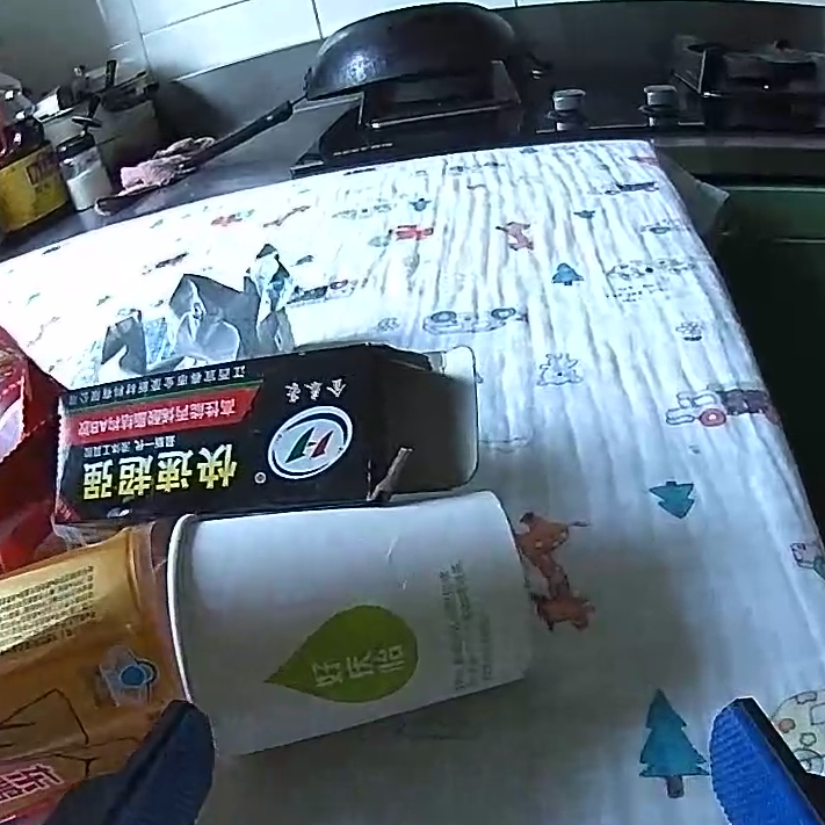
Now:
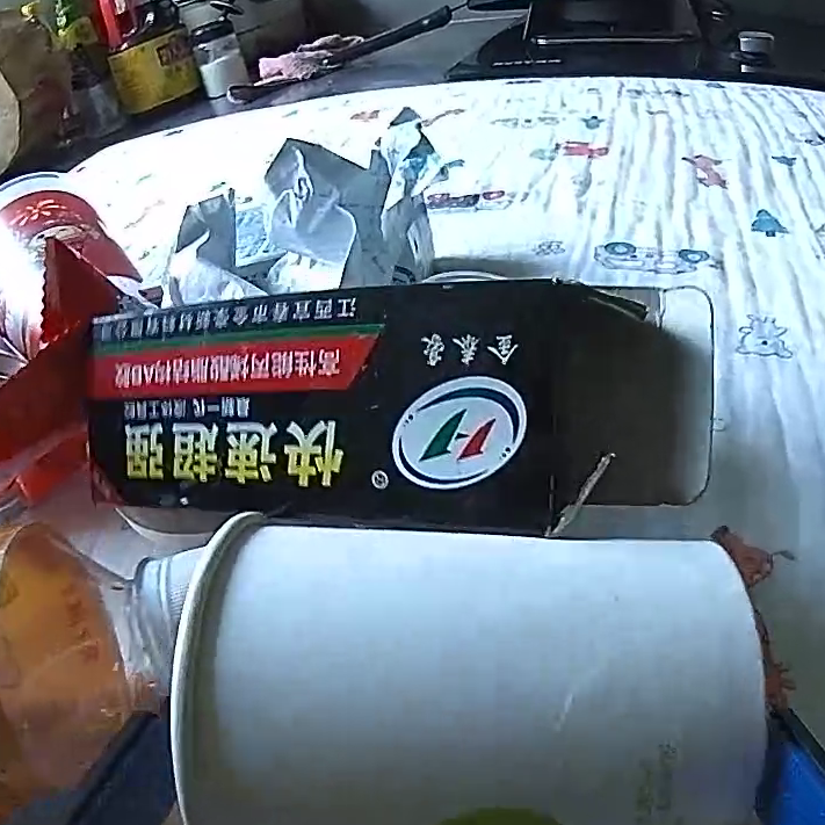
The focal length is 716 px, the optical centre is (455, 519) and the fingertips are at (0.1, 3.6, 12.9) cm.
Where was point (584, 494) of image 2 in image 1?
[390, 472]
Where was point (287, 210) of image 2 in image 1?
[188, 328]
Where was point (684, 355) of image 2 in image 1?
[455, 382]
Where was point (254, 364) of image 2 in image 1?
[178, 413]
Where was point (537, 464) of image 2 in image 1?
[360, 455]
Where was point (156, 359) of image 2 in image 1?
[108, 415]
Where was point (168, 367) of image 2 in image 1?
[118, 420]
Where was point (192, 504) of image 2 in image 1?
[130, 514]
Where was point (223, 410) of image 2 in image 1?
[156, 444]
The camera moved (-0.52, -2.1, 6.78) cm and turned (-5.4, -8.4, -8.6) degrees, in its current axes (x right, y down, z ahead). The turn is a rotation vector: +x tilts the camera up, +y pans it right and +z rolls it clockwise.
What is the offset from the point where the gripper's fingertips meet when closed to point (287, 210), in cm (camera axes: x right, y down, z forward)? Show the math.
In image 1: (188, 328)
Lens distortion: too large to triangulate
Estimated depth ≈ 17.0 cm
Right of the camera ≈ -4.4 cm
Down from the camera ≈ -8.0 cm
From the fingertips = (right, down, depth) - fingertips = (-4.4, -8.0, 17.0) - (0.1, 3.6, 12.9) = (-4.5, -11.6, 4.1) cm
Between the fingers? no
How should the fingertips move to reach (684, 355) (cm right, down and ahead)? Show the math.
In image 1: (455, 382)
Lens distortion: too large to triangulate
Estimated depth ≈ 12.3 cm
Right of the camera ≈ 4.1 cm
Down from the camera ≈ -3.0 cm
From the fingertips = (right, down, depth) - fingertips = (4.1, -3.0, 12.3) - (0.1, 3.6, 12.9) = (4.0, -6.6, -0.6) cm
Between the fingers? no
